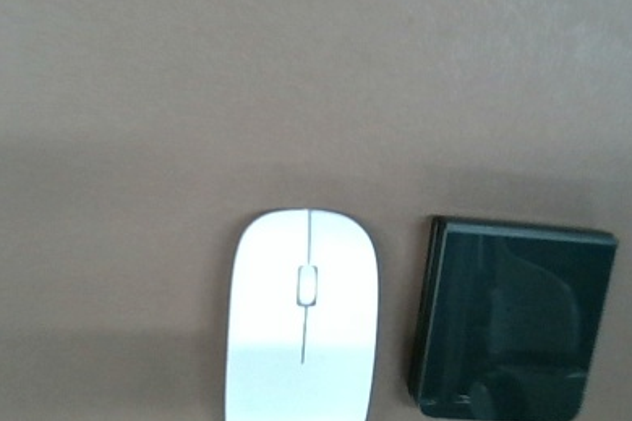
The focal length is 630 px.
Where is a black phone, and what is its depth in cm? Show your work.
Position in the image: (517, 321)
Opposite edges: (418, 310), (596, 335)
Span in pixels = sqrt((596 - 418)^2 + (335 - 310)^2) = 180 px
Actual span ≈ 7.5 cm
Depth = focal length * actual span / span in pixels = 630 * 7.5 / 180 = 26.2 cm
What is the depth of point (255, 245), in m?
0.233
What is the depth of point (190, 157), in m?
0.243
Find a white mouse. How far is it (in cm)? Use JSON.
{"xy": [300, 339], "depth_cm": 23.6}
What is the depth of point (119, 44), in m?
0.232
